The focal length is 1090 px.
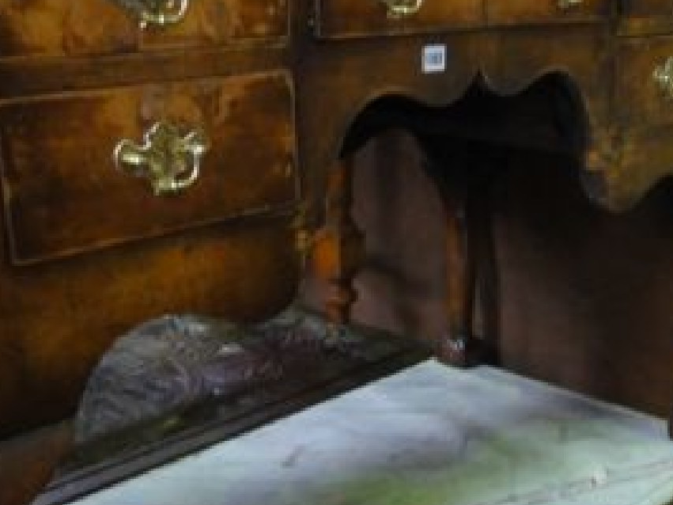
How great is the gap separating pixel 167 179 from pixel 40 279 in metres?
0.12

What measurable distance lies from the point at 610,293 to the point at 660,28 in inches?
20.5

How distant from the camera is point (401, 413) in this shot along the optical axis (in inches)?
68.7

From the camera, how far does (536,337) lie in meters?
1.83

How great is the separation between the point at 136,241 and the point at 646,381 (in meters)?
1.07

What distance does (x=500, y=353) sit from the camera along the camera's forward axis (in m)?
1.89

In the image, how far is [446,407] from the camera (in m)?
1.76

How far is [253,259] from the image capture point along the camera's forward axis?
0.93 m

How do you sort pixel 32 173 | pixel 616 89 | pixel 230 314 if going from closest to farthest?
1. pixel 32 173
2. pixel 230 314
3. pixel 616 89

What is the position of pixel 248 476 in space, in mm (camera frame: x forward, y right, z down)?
(1535, -122, 314)

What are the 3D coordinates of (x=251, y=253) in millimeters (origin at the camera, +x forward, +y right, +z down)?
(927, -70, 2)

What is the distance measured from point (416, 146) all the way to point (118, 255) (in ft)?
3.61

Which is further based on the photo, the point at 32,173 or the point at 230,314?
the point at 230,314

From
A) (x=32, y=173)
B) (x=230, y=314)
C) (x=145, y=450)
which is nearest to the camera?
(x=32, y=173)

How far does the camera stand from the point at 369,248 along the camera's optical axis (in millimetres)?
2102

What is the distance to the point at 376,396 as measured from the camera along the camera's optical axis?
1.82m

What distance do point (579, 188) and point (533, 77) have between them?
58 cm

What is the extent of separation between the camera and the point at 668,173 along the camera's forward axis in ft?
4.49

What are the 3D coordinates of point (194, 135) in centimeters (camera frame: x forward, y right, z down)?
(87, -11, -9)

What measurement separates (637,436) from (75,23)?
1131mm

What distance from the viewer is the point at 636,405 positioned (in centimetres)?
170

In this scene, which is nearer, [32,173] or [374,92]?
[32,173]

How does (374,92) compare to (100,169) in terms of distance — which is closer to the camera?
(100,169)
